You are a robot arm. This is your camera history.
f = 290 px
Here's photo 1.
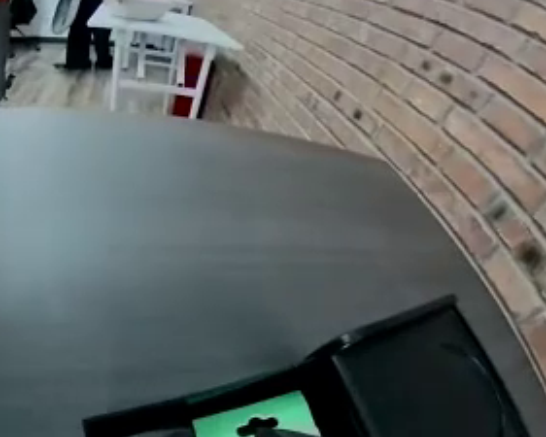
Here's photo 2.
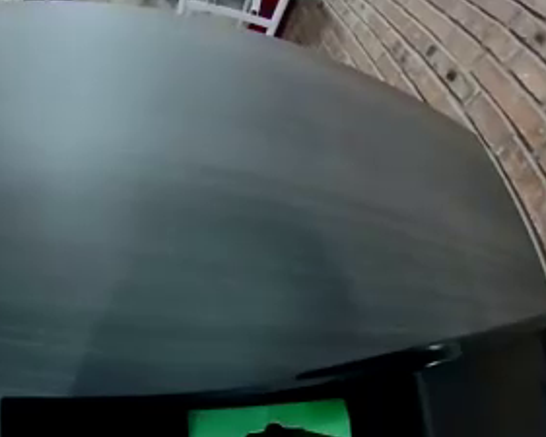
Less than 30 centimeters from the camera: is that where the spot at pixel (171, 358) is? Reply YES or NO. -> YES
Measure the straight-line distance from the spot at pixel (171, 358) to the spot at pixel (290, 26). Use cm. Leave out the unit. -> 192.3
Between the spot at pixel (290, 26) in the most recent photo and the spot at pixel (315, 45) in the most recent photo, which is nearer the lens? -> spot at pixel (315, 45) in the most recent photo
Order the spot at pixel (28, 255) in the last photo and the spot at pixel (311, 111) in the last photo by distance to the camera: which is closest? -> spot at pixel (28, 255) in the last photo
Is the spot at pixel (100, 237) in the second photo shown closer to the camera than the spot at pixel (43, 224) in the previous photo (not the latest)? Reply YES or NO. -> YES
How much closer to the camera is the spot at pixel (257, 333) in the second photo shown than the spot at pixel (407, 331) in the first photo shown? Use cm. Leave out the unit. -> 3.3
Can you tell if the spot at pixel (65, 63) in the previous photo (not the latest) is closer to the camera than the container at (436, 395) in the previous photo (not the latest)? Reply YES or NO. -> NO
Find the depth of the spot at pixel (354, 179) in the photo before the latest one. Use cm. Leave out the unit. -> 50.4
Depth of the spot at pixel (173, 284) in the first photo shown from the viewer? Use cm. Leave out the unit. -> 21.5
